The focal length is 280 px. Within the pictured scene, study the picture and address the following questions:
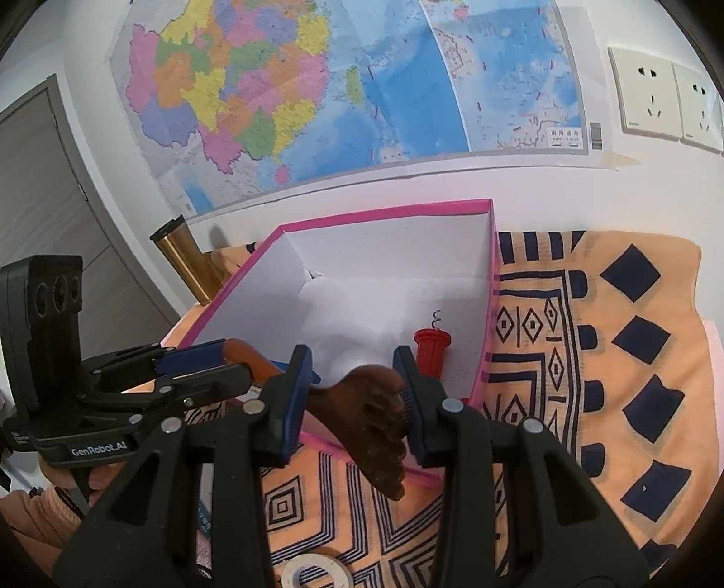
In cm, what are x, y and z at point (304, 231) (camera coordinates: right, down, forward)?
(-6.5, -7.3, 37.9)

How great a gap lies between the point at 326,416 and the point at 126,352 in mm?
167

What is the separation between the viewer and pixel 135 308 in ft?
3.753

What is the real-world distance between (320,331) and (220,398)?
8.93 inches

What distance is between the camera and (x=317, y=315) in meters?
0.377

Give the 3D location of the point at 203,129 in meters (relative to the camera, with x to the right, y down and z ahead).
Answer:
(-0.270, -0.285, 0.402)

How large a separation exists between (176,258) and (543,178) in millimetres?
613

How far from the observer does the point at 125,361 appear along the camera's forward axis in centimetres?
14.1

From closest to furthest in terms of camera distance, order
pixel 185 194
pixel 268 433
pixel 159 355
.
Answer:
pixel 268 433, pixel 159 355, pixel 185 194

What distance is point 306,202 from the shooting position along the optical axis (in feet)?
1.364

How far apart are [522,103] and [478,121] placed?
5.2 centimetres

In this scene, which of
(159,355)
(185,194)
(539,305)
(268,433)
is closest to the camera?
(268,433)

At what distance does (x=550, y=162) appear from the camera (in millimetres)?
207

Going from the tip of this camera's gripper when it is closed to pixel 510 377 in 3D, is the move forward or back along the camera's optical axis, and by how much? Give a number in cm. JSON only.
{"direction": "forward", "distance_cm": 8.5}

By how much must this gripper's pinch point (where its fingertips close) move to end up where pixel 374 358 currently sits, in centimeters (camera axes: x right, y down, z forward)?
(2.4, 4.3, 16.0)

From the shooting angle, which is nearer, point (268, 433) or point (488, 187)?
point (268, 433)

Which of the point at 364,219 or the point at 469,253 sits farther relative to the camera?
the point at 364,219

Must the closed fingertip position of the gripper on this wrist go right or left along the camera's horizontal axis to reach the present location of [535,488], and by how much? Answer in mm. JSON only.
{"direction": "right", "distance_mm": 42}

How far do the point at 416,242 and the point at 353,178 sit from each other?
0.118 m

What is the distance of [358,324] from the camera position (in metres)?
0.335

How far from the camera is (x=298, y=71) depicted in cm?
26.4

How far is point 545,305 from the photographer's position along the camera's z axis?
249mm

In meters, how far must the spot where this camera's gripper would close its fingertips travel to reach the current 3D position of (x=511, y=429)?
0.080

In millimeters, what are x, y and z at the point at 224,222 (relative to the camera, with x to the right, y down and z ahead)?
(-284, -139, 570)

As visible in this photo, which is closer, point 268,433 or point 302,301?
point 268,433

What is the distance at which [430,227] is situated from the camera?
289 millimetres

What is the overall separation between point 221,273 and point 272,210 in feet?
0.858
